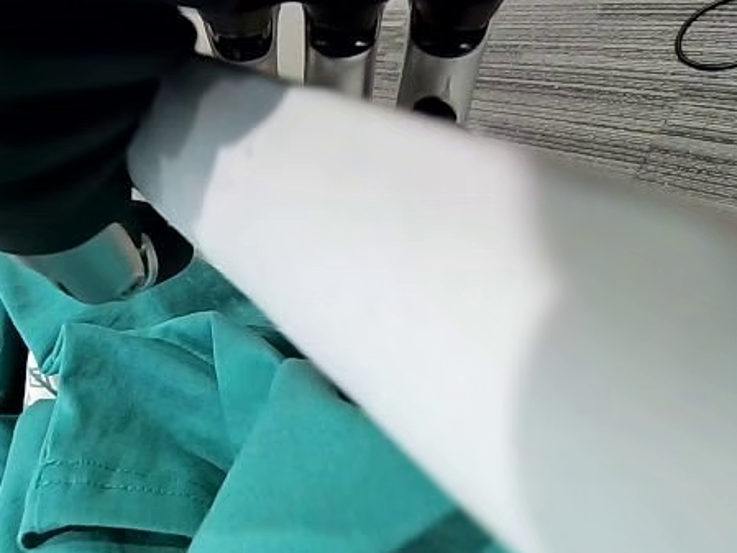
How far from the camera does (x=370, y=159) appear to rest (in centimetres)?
6.2

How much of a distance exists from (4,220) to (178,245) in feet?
0.125

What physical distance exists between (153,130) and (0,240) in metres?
0.028

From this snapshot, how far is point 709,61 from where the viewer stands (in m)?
0.558

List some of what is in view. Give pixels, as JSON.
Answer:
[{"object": "teal garment", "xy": [194, 489]}]

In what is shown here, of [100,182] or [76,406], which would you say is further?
[76,406]

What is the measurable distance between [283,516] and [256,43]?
3.25 inches

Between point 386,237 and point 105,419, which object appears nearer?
point 386,237

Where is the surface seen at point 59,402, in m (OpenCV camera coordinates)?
(-0.081, 0.033, 0.126)

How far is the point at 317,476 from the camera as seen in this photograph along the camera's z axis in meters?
0.082

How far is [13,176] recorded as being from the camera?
0.059 meters

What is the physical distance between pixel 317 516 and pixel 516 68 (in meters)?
0.666

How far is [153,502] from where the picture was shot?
0.117 meters

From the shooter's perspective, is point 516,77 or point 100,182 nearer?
point 100,182

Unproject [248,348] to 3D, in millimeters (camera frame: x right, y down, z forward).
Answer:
(-30, 18, 127)

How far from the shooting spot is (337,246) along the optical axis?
6.2 centimetres

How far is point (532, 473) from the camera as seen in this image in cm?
5.2

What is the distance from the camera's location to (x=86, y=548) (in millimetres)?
113
